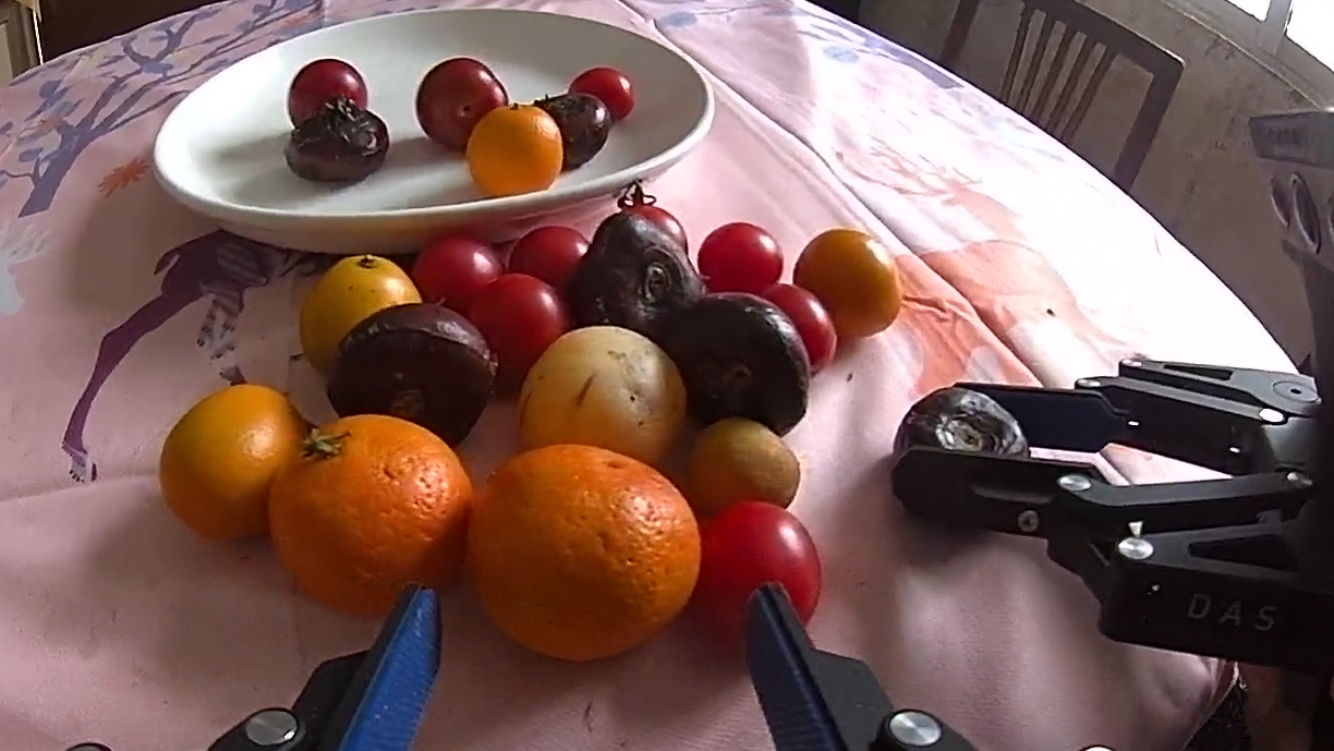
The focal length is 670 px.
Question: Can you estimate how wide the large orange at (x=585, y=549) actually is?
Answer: 4.6 cm

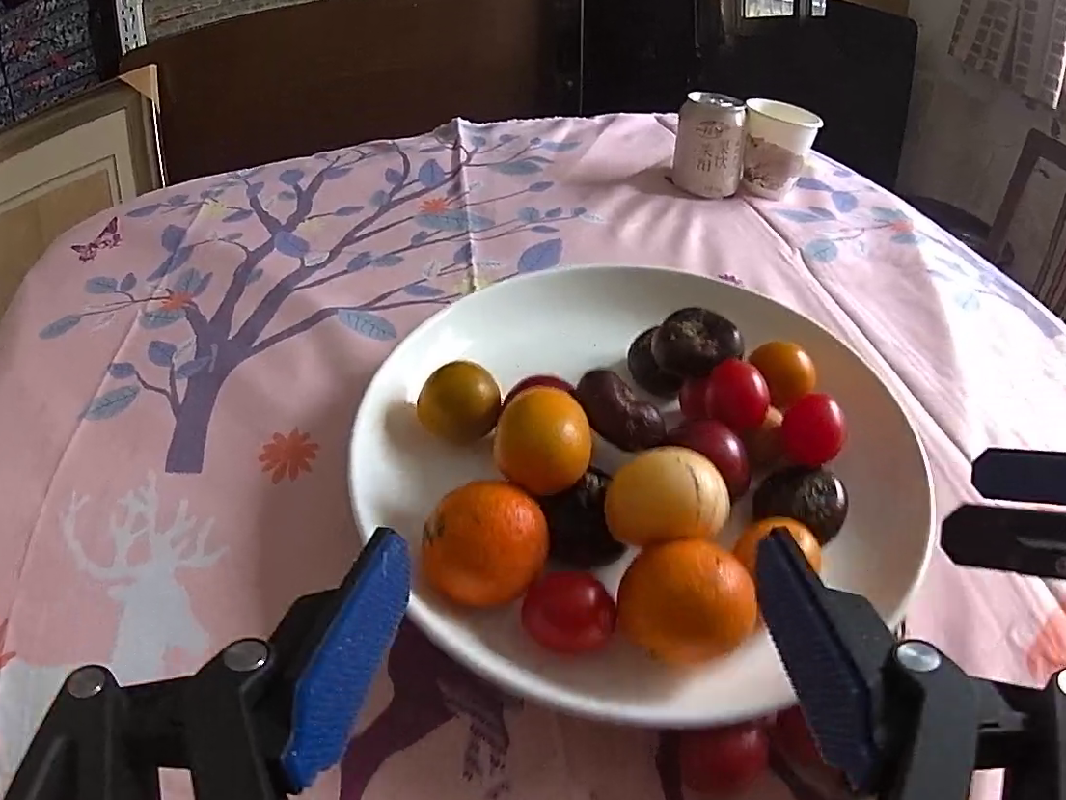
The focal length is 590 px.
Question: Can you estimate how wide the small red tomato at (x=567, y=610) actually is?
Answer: 3.1 cm

